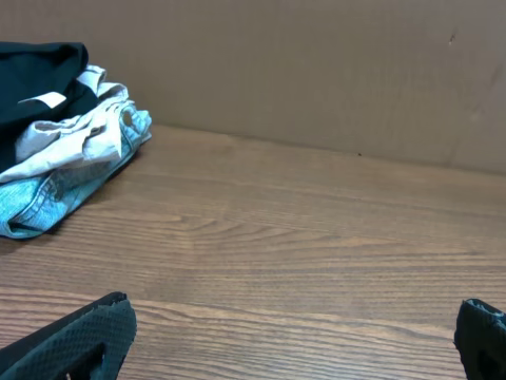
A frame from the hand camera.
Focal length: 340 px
Please report the left/right offset of the small white label at [53, 99] from the gripper.
Looks like 25.1 centimeters left.
How much up-down offset separates the small white label at [53, 99] from the TCP's approach line in the tool frame?
0.2 centimeters up in the wrist view.
